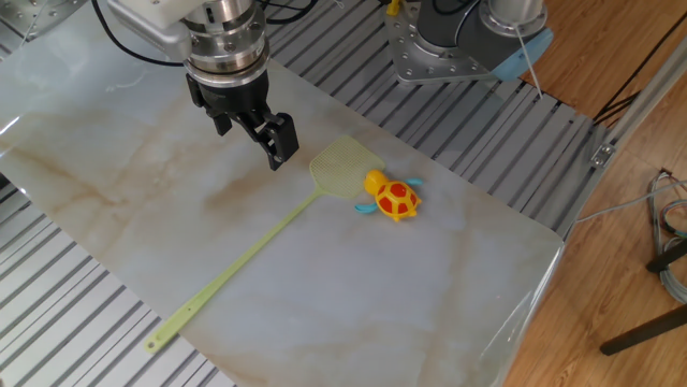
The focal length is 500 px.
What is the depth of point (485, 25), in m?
0.847
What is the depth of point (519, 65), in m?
0.862
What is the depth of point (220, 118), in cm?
63.5
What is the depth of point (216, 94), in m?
0.510
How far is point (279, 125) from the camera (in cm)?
54.1
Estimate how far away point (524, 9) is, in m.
0.785
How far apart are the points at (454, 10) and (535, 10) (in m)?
0.162
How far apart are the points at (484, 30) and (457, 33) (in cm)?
7.2
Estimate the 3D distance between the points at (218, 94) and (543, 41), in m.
0.607
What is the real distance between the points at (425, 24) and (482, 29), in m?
0.146
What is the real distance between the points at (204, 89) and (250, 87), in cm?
4.9
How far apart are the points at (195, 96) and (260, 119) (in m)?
0.111
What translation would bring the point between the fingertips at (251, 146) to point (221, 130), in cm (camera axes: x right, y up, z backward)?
-4.0, 2.1, -0.2
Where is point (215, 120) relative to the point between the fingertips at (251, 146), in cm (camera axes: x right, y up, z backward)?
-4.3, 3.1, 1.7
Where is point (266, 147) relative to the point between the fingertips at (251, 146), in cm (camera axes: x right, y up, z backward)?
2.9, -0.7, 6.2
